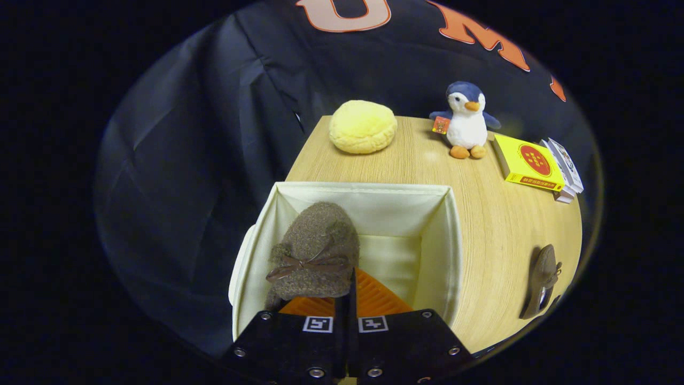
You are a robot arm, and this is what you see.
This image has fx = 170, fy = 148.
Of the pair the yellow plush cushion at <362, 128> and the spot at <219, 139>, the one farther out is the spot at <219, 139>.
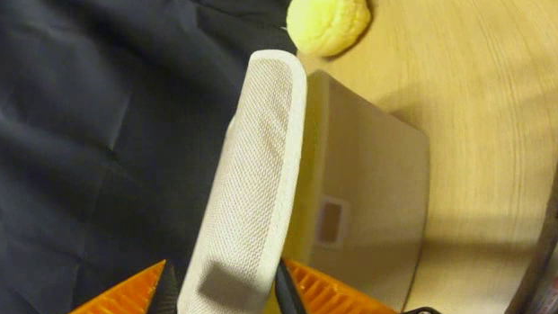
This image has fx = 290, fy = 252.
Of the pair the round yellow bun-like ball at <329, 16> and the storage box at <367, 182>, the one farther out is the round yellow bun-like ball.
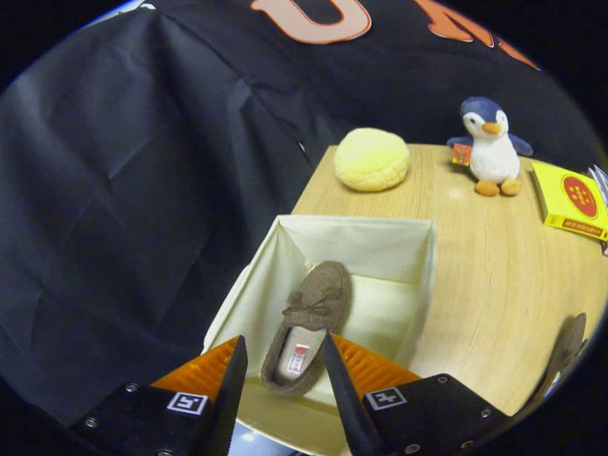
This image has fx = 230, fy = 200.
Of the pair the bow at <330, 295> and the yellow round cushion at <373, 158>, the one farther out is the yellow round cushion.
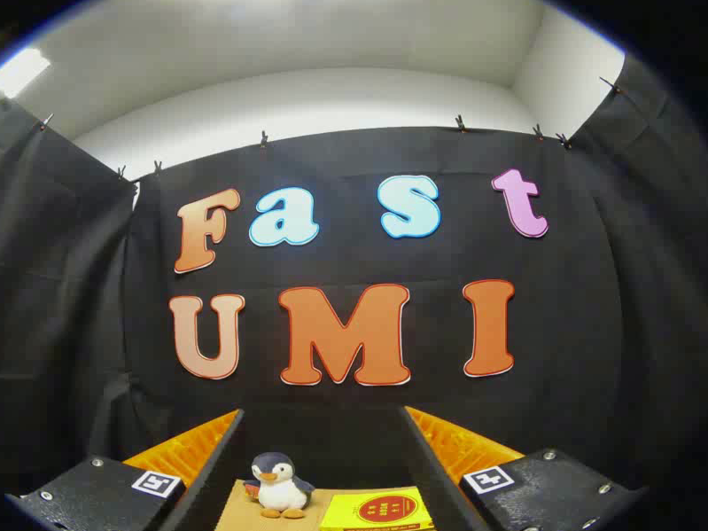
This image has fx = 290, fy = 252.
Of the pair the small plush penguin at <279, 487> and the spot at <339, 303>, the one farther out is the spot at <339, 303>.
